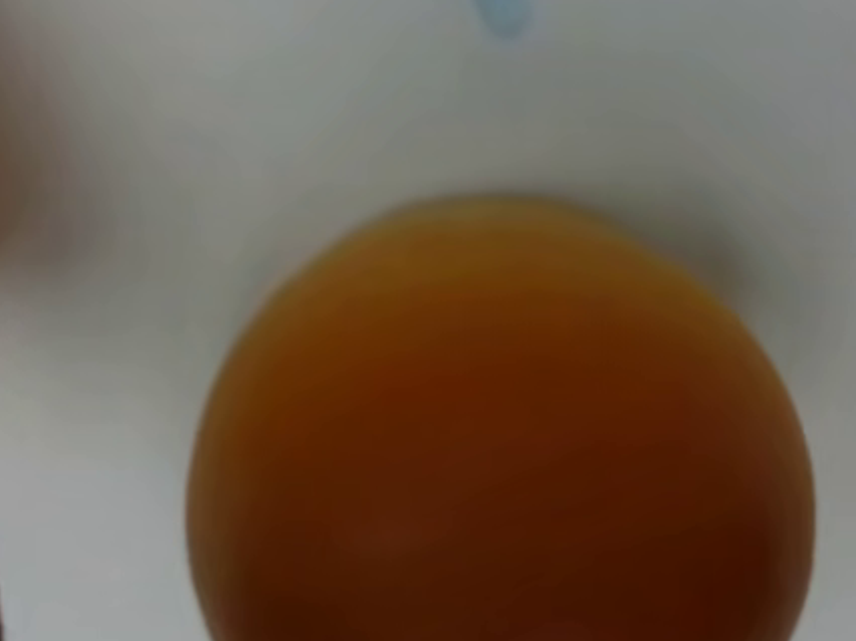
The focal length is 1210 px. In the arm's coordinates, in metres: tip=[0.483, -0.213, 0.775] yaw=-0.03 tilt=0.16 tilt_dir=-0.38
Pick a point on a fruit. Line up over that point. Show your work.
Fruit: pixel (505, 471)
Where the gripper would land: (469, 588)
Offset right in the picture ≈ 0.004 m
Offset up in the picture ≈ 0.011 m
Picture right, in the arm's axes = (cos(yaw), sin(yaw)) = (cos(-0.03), sin(-0.03)) = (1.000, -0.030)
Picture up, in the arm's axes = (-sin(yaw), cos(yaw)) = (0.030, 1.000)
Move = offset right × picture right + offset up × picture up = 0.004 × (1.000, -0.030) + 0.011 × (0.030, 1.000) = (0.004, 0.011) m
Goal = tip + move = (0.483, -0.213) + (0.004, 0.011) = (0.487, -0.202) m
Length of the move = √(0.004² + 0.011²) = 0.012 m
Lined up before the move (within 0.02 m)? 0.012 < 0.02, so yes
